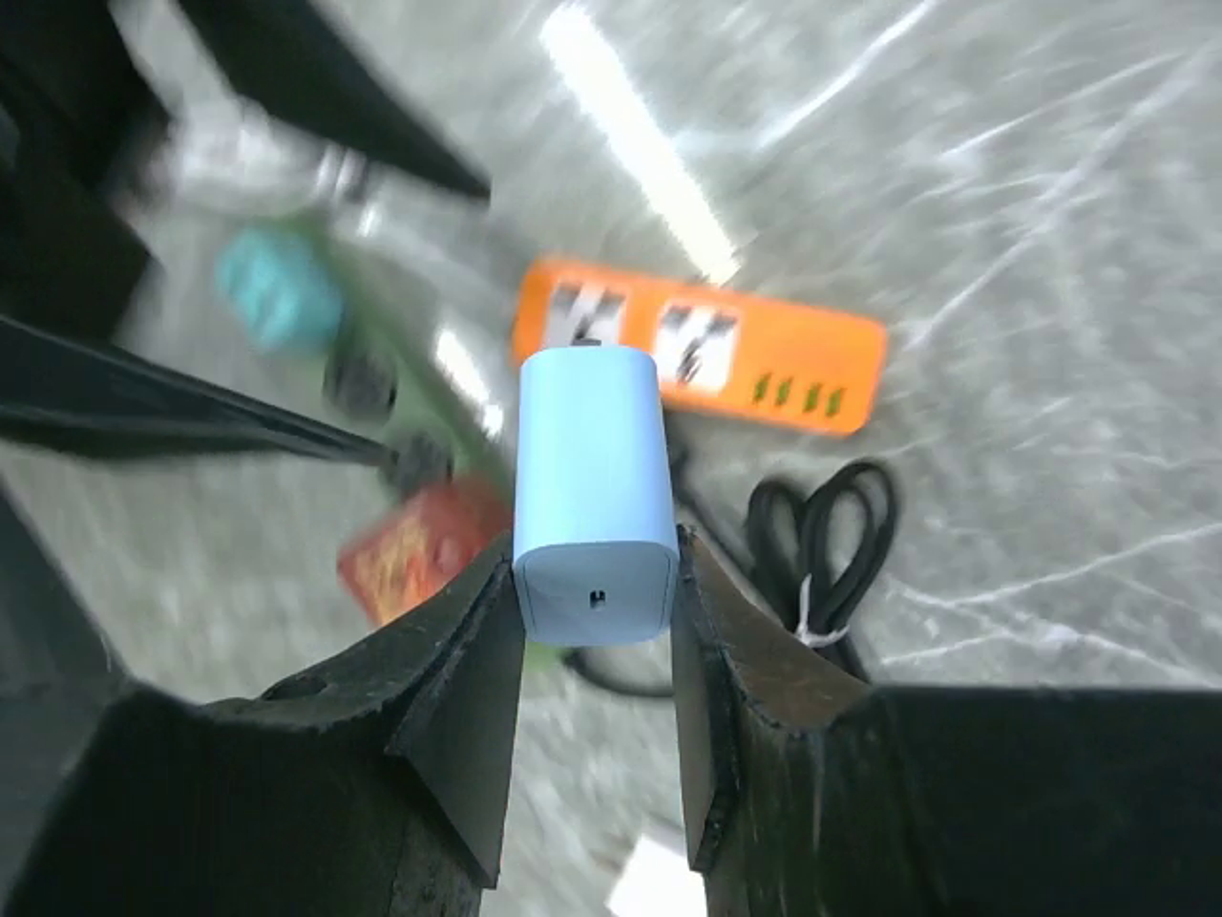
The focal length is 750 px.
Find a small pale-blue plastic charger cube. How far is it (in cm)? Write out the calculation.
Position in the image: (596, 543)
Endpoints: (516, 495), (671, 495)
Span in the image = 671 - 516 = 155 px
Physical span ~ 2.6 cm
Distance = focal length * physical span / span in the image = 750 * 2.6 / 155 = 12.6 cm
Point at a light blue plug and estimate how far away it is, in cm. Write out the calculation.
Position in the image: (273, 281)
Endpoints: (243, 234), (319, 351)
Span in the image = sqrt((319 - 243)**2 + (351 - 234)**2) = 140 px
Physical span ~ 5.8 cm
Distance = focal length * physical span / span in the image = 750 * 5.8 / 140 = 31.1 cm
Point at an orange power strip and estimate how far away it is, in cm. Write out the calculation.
Position in the image: (770, 362)
Endpoints: (518, 314), (876, 381)
Span in the image = sqrt((876 - 518)**2 + (381 - 314)**2) = 364 px
Physical span ~ 15.8 cm
Distance = focal length * physical span / span in the image = 750 * 15.8 / 364 = 32.6 cm
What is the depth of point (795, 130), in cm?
33.8
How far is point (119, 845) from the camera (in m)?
0.03
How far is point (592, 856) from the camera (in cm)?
6.6
